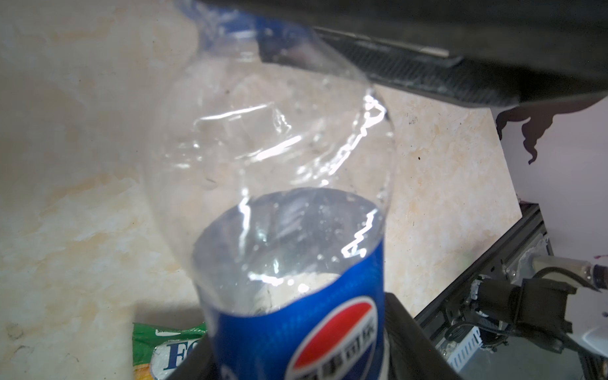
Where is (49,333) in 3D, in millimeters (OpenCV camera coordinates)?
(-231, 122, 213)

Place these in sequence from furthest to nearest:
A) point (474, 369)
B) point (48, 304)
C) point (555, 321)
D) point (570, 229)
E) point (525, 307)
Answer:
point (570, 229), point (474, 369), point (525, 307), point (555, 321), point (48, 304)

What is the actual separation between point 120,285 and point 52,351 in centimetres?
6.5

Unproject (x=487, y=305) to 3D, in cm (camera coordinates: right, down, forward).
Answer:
(32.3, 18.9, 38.3)

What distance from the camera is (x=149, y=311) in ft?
0.789

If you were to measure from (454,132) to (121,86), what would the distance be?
55.1cm

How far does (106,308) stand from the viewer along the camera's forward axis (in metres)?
0.228

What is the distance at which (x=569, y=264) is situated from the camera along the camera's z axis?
45.4 cm

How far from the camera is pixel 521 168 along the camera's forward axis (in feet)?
1.799

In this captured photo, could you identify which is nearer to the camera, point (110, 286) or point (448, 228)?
point (110, 286)

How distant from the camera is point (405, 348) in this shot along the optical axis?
6.7cm

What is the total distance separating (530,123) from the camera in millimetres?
505

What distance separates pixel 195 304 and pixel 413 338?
256mm

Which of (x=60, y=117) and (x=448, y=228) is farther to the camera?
(x=448, y=228)

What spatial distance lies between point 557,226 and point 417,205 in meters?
0.447

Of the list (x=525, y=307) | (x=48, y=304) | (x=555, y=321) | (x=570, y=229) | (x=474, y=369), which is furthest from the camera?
(x=570, y=229)

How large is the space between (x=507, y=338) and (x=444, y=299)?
171 millimetres

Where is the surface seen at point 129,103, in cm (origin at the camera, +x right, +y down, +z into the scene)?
(-19.0, -8.9, 24.5)

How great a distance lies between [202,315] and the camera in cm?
25.8

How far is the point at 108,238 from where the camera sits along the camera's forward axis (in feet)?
0.760

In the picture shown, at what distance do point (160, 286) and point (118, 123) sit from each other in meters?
0.169

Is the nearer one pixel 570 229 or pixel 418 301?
pixel 418 301

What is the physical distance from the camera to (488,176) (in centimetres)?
47.9
